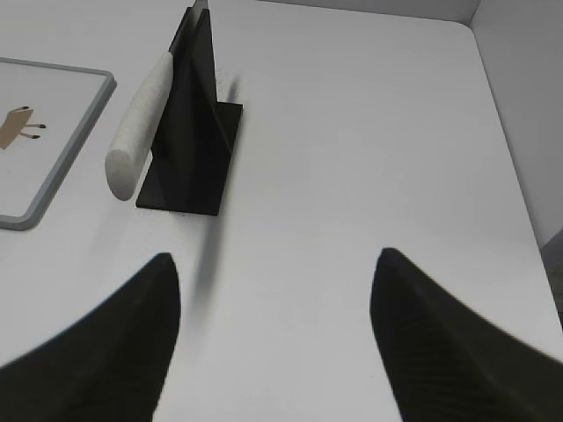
how far away is the stand at (189, 168) from the camera in this shot
=> Approx. 15.7 in.
Determine whether pixel (249, 128) is located at a distance greater than 46 in from the camera.
=> Nope.
Does the camera see pixel (304, 375) from a shorter distance than pixel (319, 205)?
=> Yep.
Give me the range from the camera to pixel (296, 379).
=> Approx. 13.0 in.
Looking at this photo, what's the depth of pixel (248, 223)?
=> Approx. 16.2 in.
